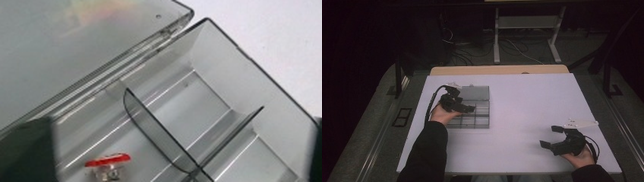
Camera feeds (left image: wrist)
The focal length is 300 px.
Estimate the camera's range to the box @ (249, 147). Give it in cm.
19.5 cm

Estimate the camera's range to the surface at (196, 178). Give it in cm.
16.4 cm

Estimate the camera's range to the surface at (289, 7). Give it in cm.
27.6 cm

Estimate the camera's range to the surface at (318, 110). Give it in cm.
22.7 cm

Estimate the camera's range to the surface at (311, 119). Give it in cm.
16.3 cm

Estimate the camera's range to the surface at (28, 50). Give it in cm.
19.2 cm

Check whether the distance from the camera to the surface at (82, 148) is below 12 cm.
no

